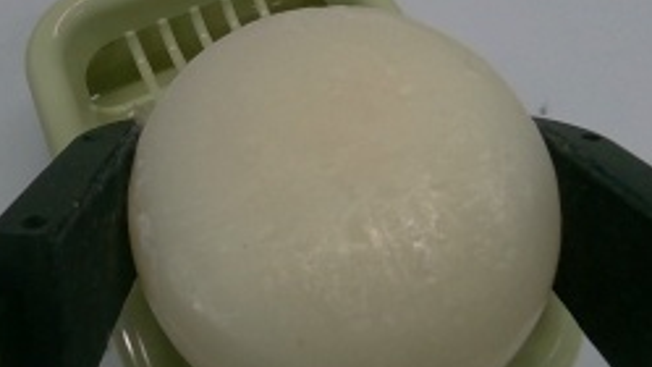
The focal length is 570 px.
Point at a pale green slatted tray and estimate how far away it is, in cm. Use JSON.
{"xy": [121, 32], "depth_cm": 14.2}
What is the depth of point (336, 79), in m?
0.080
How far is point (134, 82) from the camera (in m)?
0.148
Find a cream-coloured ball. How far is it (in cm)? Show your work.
Location: (346, 208)
Edge pixels: (132, 221), (559, 221)
Apparent span = 559 - 132 = 427 px
Actual span ≈ 5.9 cm
Depth = focal length * actual span / apparent span = 570 * 5.9 / 427 = 7.9 cm
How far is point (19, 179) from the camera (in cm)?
14.9
